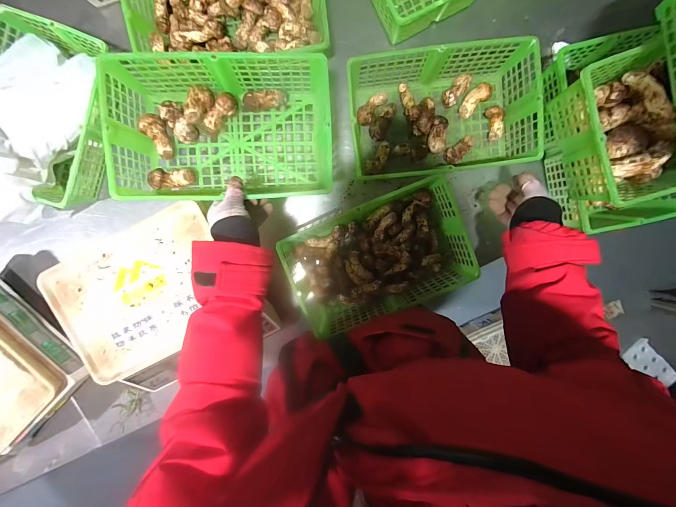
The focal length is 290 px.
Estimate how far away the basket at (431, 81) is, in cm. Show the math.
Opposite edges: (350, 115), (543, 93)
Physical span ≈ 39.0 cm
Span in pixels = √((543 - 350)² + (115 - 93)²) = 194 px
Depth = focal length · physical span / span in pixels = 290 · 39.0 / 194 = 58.3 cm
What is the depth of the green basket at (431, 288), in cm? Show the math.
Opposite edges: (292, 293), (464, 225)
Physical span ≈ 37.5 cm
Span in pixels = √((464 - 292)² + (293 - 225)²) = 185 px
Depth = focal length · physical span / span in pixels = 290 · 37.5 / 185 = 58.8 cm
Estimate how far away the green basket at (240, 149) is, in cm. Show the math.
Opposite edges: (100, 123), (331, 123)
Physical span ≈ 39.6 cm
Span in pixels = 331 - 100 = 231 px
Depth = focal length · physical span / span in pixels = 290 · 39.6 / 231 = 49.7 cm
